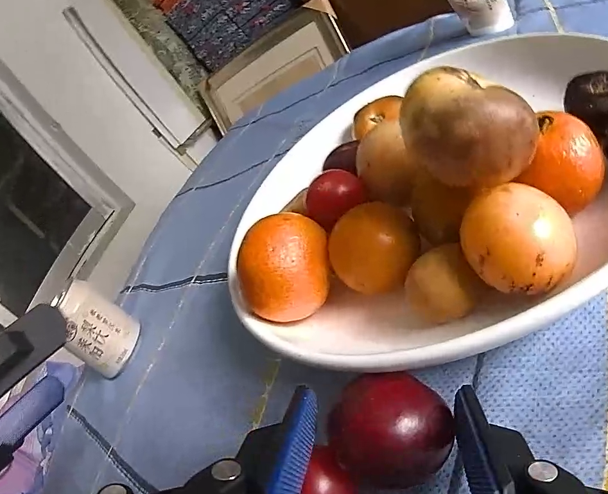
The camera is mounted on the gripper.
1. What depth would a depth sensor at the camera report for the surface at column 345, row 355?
About 12.1 centimetres from the camera.
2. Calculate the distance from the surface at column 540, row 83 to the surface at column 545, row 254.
Somewhere around 17.5 centimetres.
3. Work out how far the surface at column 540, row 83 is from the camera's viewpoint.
Close to 20.8 centimetres.
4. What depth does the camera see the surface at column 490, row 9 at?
The camera is 32.7 centimetres from the surface at column 490, row 9.
